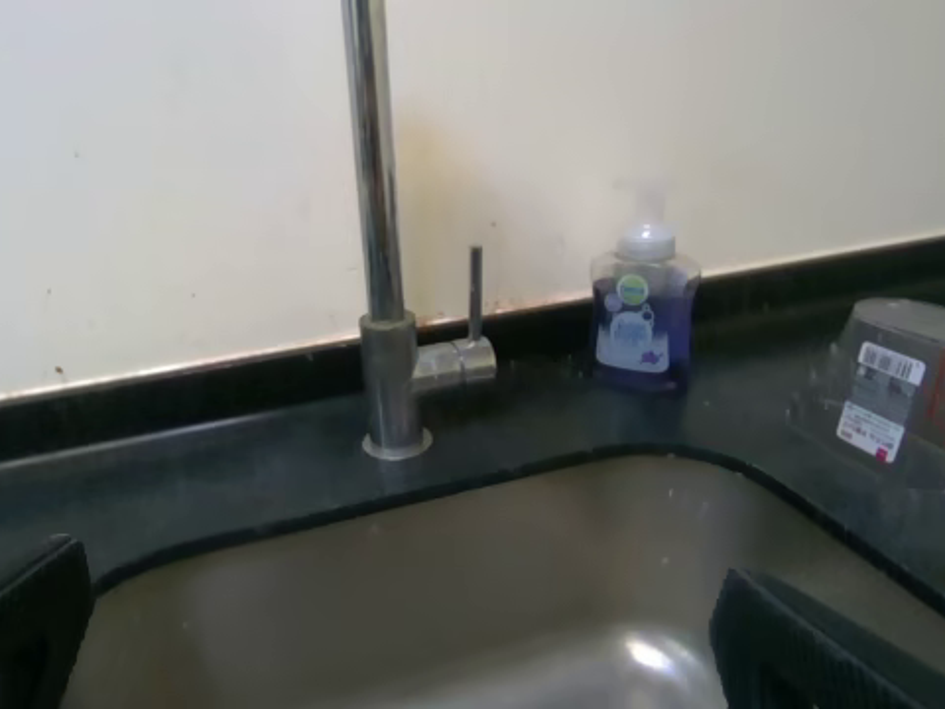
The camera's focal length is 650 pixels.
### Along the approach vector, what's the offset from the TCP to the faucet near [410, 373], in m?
0.304m.

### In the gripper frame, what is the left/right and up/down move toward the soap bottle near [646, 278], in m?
Right 0.179m, down 0.100m.

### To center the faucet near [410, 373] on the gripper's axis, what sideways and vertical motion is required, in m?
Right 0.001m, down 0.134m.

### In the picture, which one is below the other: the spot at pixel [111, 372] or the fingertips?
The fingertips.

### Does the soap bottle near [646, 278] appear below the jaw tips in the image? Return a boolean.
False.

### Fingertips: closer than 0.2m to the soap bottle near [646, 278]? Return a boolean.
False

